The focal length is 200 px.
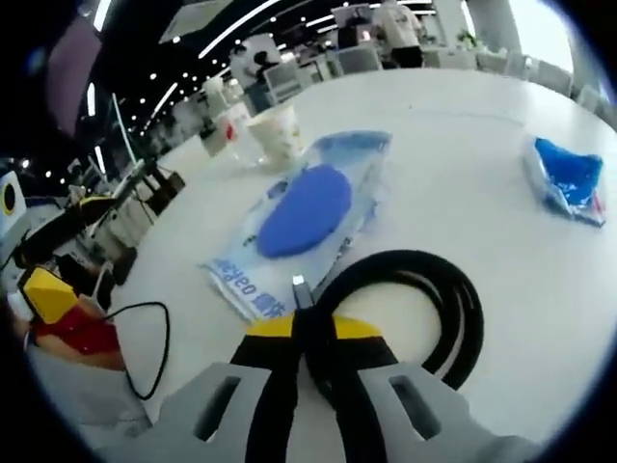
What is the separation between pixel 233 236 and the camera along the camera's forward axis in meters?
0.223

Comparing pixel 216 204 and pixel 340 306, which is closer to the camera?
pixel 340 306

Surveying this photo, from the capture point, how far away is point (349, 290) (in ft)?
0.419

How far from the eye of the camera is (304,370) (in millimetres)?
105

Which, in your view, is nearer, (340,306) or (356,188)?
(340,306)

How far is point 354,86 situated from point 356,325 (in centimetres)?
70.4

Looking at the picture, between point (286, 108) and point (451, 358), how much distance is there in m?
0.300

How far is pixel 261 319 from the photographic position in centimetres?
12.5

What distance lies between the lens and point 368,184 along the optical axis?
170mm

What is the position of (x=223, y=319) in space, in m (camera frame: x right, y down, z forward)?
(-0.077, 0.080, 0.152)

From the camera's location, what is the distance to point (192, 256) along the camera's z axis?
0.765 ft

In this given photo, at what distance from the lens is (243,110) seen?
28.0 cm

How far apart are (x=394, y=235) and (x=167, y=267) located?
0.977 ft

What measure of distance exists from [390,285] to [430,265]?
0.029 meters

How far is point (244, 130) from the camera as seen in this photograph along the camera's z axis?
0.287 meters

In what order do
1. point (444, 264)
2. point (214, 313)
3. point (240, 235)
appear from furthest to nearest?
point (240, 235), point (214, 313), point (444, 264)

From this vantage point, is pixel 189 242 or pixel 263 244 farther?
pixel 189 242

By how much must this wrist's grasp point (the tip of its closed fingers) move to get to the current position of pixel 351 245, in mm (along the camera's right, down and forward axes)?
(16, -43, 16)

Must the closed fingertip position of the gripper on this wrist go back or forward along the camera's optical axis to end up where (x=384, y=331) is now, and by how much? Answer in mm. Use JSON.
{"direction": "back", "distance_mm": 22}

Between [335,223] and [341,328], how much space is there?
0.091m

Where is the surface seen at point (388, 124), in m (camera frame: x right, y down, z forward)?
(0.118, -0.159, 0.273)

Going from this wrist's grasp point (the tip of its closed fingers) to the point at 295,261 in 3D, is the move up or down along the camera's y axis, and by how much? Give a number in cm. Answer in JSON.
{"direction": "up", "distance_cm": 2.8}

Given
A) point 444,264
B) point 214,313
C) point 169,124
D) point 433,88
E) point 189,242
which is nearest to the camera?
point 444,264

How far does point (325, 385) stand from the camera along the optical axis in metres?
0.090

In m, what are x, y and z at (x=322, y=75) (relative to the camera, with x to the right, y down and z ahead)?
(0.163, -2.578, 2.782)

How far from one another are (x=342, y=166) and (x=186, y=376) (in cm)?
25.6

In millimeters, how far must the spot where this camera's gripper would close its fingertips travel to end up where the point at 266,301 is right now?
45
